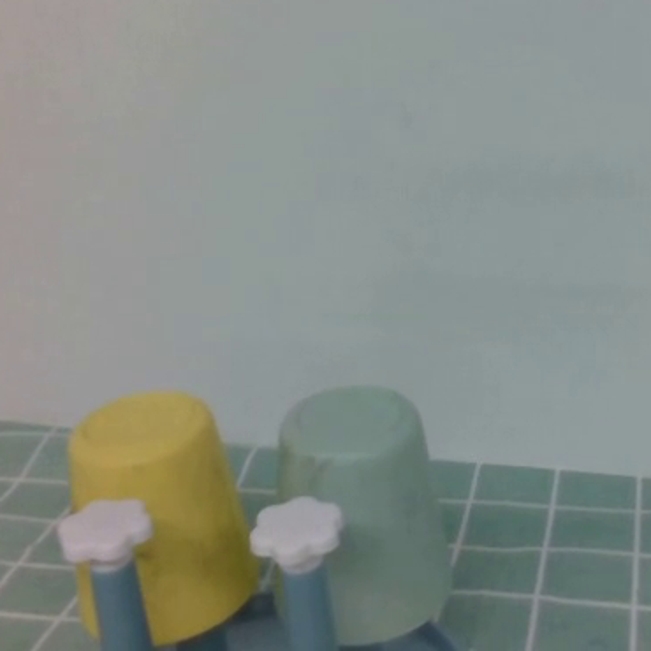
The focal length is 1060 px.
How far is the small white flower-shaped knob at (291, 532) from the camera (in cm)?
34.5
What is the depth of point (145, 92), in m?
0.561
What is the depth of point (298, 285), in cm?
58.1
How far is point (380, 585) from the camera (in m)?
0.387
